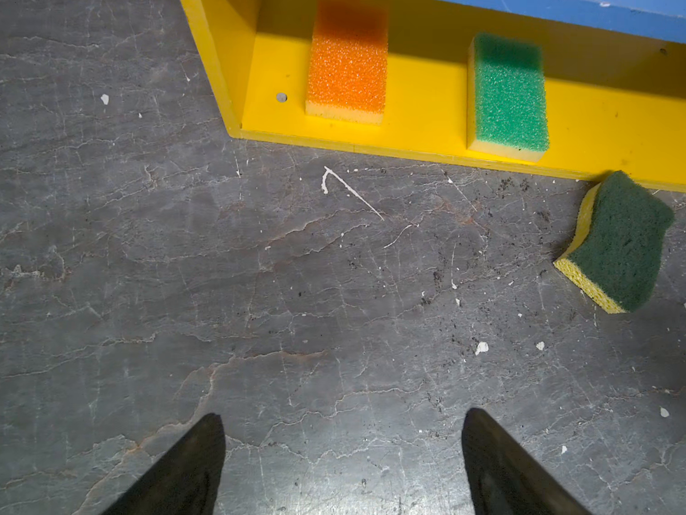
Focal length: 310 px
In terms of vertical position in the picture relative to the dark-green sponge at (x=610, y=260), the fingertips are further down.
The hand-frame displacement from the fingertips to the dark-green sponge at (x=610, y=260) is 230 millimetres right, 30 millimetres down and 168 millimetres forward.
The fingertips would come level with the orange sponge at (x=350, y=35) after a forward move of 271 millimetres.
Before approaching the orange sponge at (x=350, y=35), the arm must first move 9 millimetres right and 133 millimetres up.
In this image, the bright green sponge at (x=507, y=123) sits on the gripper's right.
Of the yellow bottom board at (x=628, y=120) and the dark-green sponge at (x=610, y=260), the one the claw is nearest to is the dark-green sponge.
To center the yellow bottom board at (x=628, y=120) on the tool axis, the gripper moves 302 millimetres right and 66 millimetres up.
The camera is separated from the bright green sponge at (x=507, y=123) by 273 millimetres.
